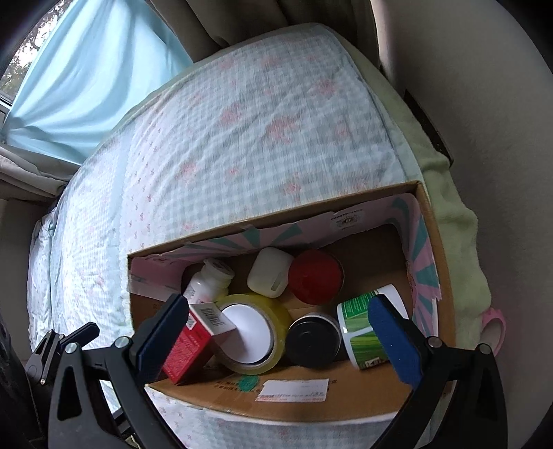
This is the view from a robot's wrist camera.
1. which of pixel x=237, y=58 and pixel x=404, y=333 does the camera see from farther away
The more distant is pixel x=237, y=58.
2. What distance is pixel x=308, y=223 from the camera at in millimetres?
About 164 mm from the camera.
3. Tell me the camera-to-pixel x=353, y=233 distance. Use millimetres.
Roughly 213 mm.
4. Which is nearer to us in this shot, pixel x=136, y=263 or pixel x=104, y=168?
The nearer one is pixel x=136, y=263.
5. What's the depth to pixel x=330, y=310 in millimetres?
211 mm.
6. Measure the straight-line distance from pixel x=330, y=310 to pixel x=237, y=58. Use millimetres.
Around 537 mm, point to point.
